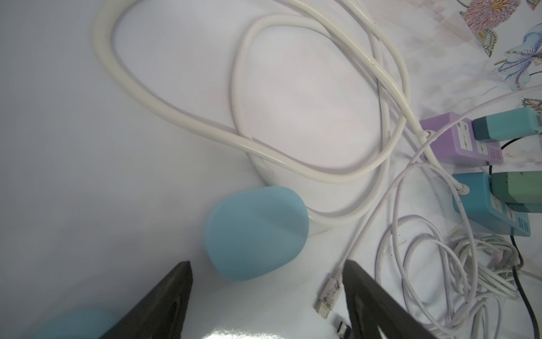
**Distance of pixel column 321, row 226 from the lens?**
5.6in

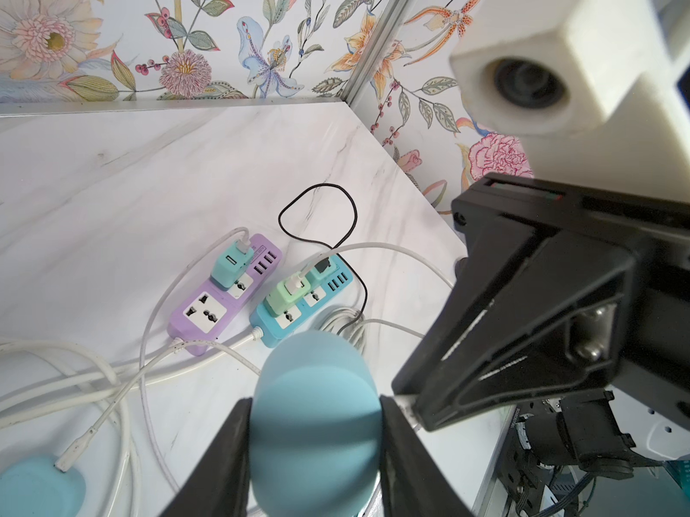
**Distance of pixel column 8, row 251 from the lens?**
10.2in

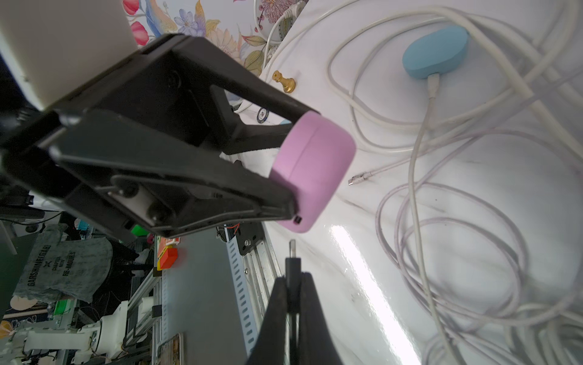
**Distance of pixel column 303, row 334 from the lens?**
2.5in

